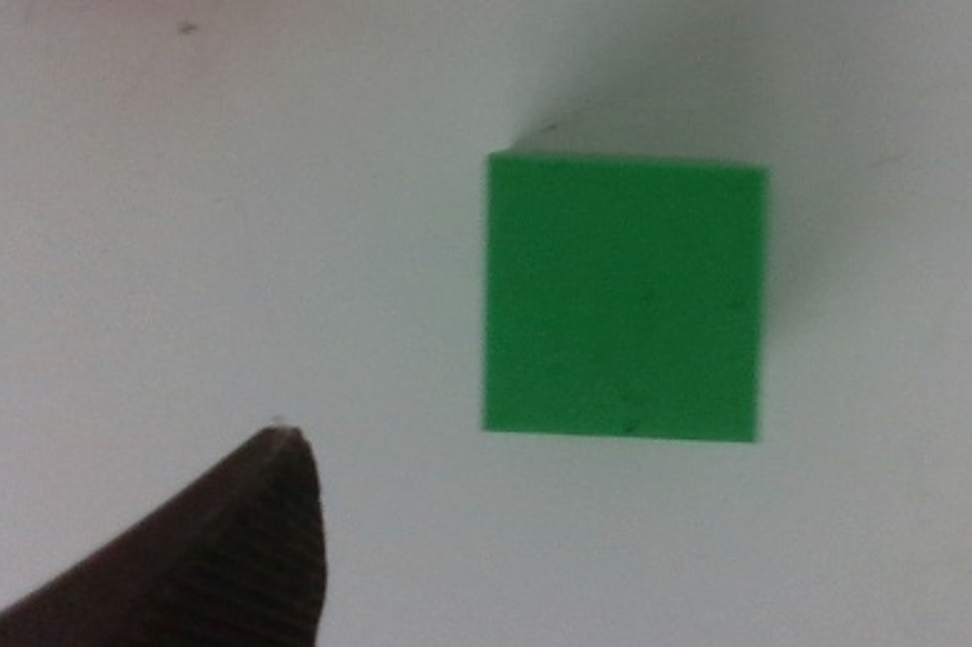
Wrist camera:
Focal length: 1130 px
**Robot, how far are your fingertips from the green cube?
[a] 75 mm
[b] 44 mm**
[a]

